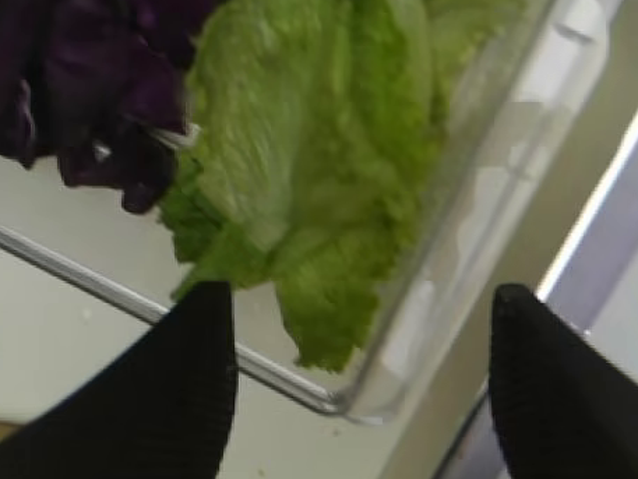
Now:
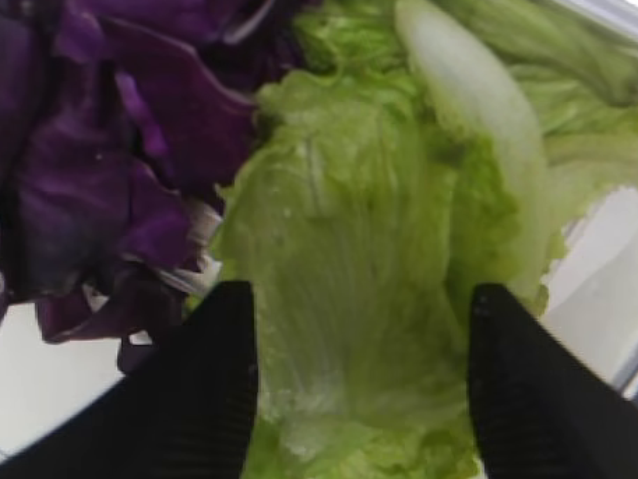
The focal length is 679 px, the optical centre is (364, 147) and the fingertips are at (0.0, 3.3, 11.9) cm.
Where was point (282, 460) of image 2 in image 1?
[248, 252]
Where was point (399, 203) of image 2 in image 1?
[323, 43]
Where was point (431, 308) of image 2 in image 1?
[350, 129]
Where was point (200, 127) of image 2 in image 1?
out of view
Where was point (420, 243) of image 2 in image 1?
[340, 75]
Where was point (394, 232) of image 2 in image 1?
[320, 67]
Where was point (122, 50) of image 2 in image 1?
out of view
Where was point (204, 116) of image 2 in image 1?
out of view
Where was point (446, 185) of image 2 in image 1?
[355, 29]
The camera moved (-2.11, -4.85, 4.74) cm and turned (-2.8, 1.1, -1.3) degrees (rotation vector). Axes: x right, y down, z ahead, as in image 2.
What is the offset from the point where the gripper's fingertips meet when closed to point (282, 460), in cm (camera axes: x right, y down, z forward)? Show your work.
Match in image 1: (248, 252)
Lens distortion: small
Corrected for the turn = (248, 252) rotated by (2.8, -1.1, 1.3) degrees = (233, 216)
Shift in y = 216 − 460 = -244 px
Pixels from centre = 216 − 147 = 69 px
Depth = (focal length × move down − pixels from centre × move ahead) / shift = (679 × (-4.85) − 69 × 4.74) / (-244) = (-3293.15 − 327.06) / (-244) = -3620.21 / (-244) = 14.8 cm
Right of the camera = (x − centre x) × depth / focal length = (282 − 364) × 14.8 / 679 = -1.8 cm
Down from the camera = (y − centre y) × depth / focal length = (460 − 147) × 14.8 / 679 = 6.8 cm
Offset = (right, down, depth) − fingertips = (-1.8, 6.8, 14.8) − (0.0, 3.3, 11.9) = (-1.8, 3.5, 2.9) cm
Between the fingers? no
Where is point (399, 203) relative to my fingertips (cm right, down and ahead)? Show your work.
Match in image 1: (323, 43)
Lens distortion: small
Corrected for the turn = (323, 43) rotated by (2.8, -1.1, 1.3) degrees = (312, 8)
Shift in y = 8 − 203 = -195 px
Pixels from centre = 8 − 147 = -139 px
Depth = (focal length × move down − pixels from centre × move ahead) / shift = (679 × (-4.85) − (-139) × 4.74) / (-195) = (-3293.15 − (-658.86)) / (-195) = -2634.29 / (-195) = 13.5 cm
Right of the camera = (x − centre x) × depth / focal length = (399 − 364) × 13.5 / 679 = 0.7 cm
Down from the camera = (y − centre y) × depth / focal length = (203 − 147) × 13.5 / 679 = 1.1 cm
Offset = (right, down, depth) − fingertips = (0.7, 1.1, 13.5) − (0.0, 3.3, 11.9) = (0.7, -2.2, 1.6) cm
Between the fingers? no
